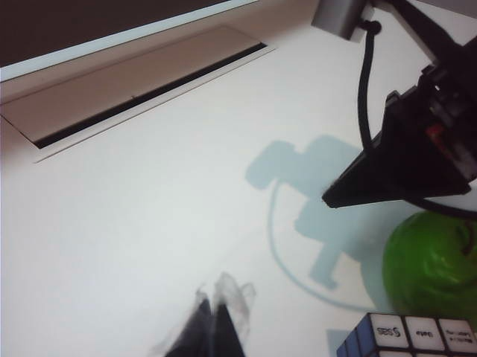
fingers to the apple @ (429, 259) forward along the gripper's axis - 93 mm
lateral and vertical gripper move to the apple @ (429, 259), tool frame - right 120 mm / down 63 mm
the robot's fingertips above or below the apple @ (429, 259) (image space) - below
